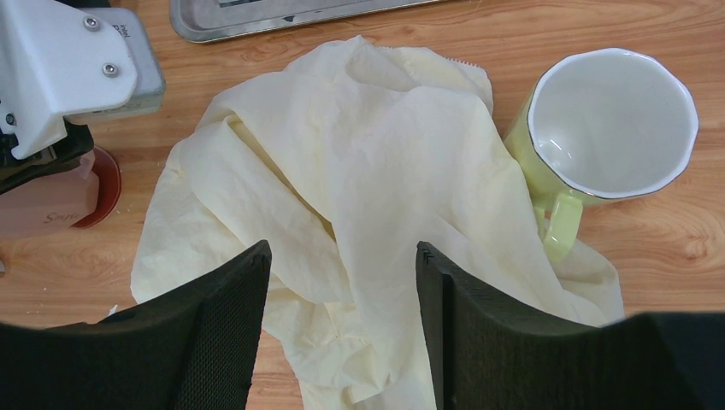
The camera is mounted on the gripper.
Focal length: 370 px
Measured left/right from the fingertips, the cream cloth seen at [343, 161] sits 0.004 meters to the left.
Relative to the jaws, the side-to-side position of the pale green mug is 0.179 meters to the right.
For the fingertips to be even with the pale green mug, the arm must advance 0.124 meters.
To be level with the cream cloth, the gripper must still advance 0.081 meters.
